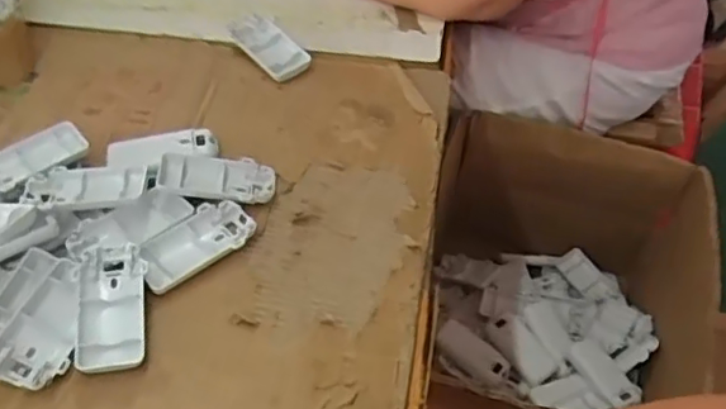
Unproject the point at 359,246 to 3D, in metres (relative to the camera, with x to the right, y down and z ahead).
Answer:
(-0.003, 0.033, 0.576)

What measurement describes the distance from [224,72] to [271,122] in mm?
78

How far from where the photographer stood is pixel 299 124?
66.9 cm

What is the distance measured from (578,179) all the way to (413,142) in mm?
332

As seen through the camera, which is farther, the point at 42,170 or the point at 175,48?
the point at 175,48

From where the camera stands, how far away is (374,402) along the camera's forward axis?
1.592 ft

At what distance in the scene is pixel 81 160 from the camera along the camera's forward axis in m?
0.609

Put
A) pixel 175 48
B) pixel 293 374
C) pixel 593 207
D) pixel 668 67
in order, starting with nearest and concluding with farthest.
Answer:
pixel 293 374
pixel 175 48
pixel 668 67
pixel 593 207

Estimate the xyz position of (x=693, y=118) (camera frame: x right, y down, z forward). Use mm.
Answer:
(427, -111, 938)

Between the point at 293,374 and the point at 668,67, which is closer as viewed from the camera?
the point at 293,374

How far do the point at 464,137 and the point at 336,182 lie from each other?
32.8 centimetres

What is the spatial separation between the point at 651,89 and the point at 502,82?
179 mm

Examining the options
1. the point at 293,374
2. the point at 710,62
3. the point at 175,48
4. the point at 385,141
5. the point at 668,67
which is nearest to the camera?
the point at 293,374

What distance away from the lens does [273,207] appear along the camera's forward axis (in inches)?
23.71

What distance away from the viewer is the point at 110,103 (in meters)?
0.679

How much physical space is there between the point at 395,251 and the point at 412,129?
0.143m

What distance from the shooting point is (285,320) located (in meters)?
0.527

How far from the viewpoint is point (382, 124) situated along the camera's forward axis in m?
0.669

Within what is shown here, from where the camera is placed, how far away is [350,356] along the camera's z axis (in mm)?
508

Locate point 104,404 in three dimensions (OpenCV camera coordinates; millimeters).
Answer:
(-171, 132, 480)

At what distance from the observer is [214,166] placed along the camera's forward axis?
0.615 m

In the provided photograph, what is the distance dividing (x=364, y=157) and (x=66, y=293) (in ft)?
0.877

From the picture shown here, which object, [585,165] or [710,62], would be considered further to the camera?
[710,62]
